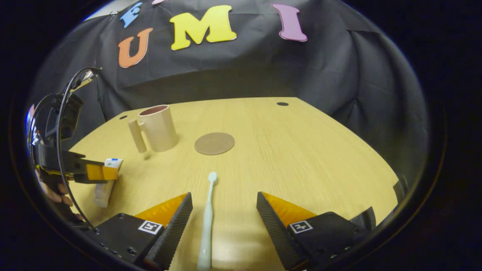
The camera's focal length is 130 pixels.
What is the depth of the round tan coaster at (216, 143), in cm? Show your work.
Physical size: about 9.0 cm
Opposite edges: (194, 147), (234, 140)
Size in pixels = sqrt((234 - 194)^2 + (147 - 140)^2) = 41 px
Distance = focal length * physical size / size in pixels = 130 * 9.0 / 41 = 28.5 cm
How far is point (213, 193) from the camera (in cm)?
17.4
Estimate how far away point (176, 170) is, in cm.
22.2
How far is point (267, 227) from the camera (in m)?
0.094
